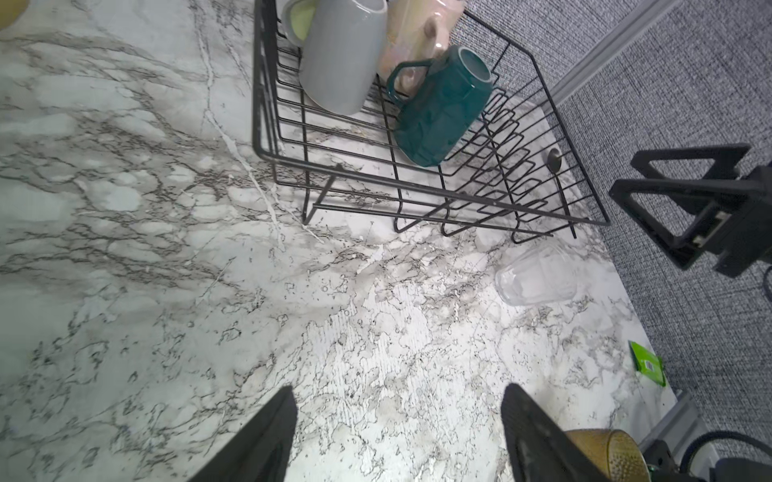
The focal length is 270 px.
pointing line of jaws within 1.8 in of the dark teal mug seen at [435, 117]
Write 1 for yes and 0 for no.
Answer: 0
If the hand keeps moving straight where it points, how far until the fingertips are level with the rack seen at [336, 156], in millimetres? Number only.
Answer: 273
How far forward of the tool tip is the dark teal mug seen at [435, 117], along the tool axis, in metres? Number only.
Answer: 0.269
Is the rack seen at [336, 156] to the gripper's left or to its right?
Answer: left
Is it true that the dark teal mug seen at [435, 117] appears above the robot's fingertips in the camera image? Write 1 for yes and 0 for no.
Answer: 1
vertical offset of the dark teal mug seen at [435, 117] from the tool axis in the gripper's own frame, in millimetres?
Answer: 72 up
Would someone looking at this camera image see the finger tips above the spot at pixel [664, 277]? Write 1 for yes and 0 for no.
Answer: 0
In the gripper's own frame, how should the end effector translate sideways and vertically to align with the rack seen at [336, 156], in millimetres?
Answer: 70 left, 32 up
